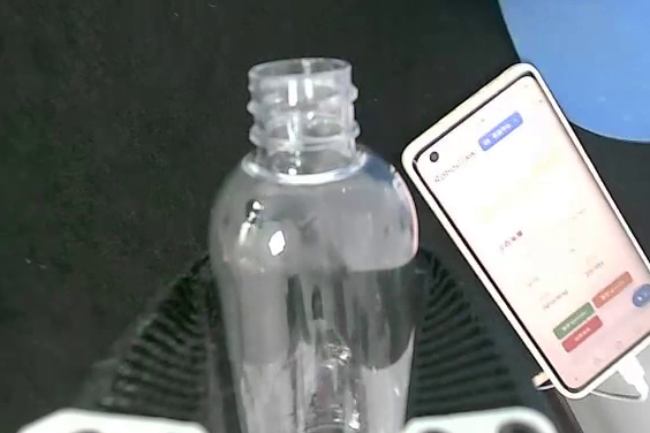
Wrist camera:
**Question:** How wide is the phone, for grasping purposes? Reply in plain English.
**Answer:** To grasp the phone, the gripper must open about 8cm.

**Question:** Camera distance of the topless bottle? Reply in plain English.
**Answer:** Judging by eye, the topless bottle is 11cm from the camera.

